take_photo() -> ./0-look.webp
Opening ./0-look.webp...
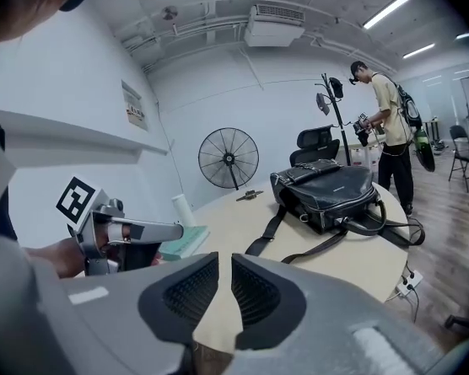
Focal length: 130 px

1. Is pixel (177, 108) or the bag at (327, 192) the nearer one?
The bag at (327, 192)
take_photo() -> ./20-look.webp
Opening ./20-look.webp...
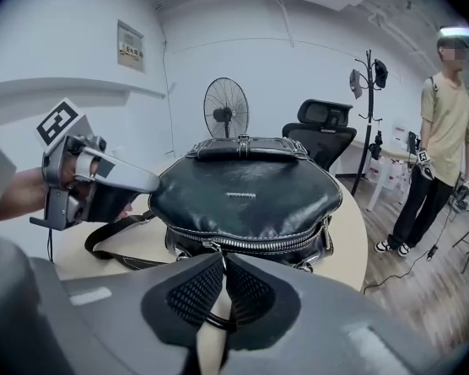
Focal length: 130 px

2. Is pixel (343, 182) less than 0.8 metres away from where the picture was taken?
No
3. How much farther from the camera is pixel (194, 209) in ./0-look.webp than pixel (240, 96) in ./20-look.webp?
0.6 metres
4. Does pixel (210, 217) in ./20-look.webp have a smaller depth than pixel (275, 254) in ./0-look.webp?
Yes
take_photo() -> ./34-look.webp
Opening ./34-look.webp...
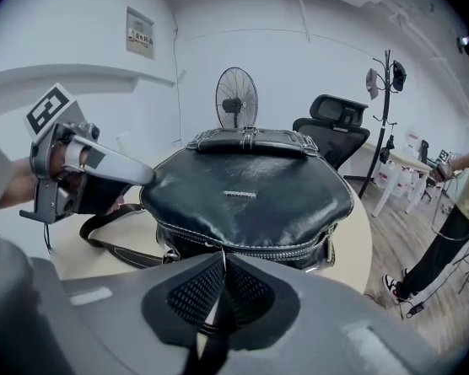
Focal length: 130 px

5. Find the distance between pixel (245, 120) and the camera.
1.4 metres
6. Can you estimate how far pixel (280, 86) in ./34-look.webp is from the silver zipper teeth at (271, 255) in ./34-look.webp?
1.8 metres
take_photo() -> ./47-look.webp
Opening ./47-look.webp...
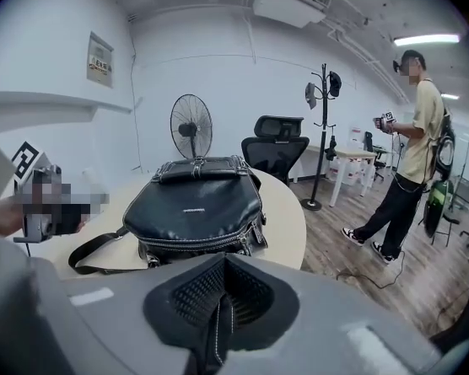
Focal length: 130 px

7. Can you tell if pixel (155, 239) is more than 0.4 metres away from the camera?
No
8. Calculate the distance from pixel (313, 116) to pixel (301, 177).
1.2 metres
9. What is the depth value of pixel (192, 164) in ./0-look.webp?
1.8 metres
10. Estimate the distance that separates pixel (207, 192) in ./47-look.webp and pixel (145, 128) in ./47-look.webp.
1.8 metres
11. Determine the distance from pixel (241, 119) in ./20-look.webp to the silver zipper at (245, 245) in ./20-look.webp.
1.5 metres
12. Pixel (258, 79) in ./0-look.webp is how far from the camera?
1.8 metres
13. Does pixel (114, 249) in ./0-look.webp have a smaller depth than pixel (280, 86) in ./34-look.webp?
Yes
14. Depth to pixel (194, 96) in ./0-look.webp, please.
1.7 metres
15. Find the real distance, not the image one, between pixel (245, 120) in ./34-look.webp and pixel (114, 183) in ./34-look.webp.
1.5 metres
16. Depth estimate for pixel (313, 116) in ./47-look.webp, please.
1.8 metres
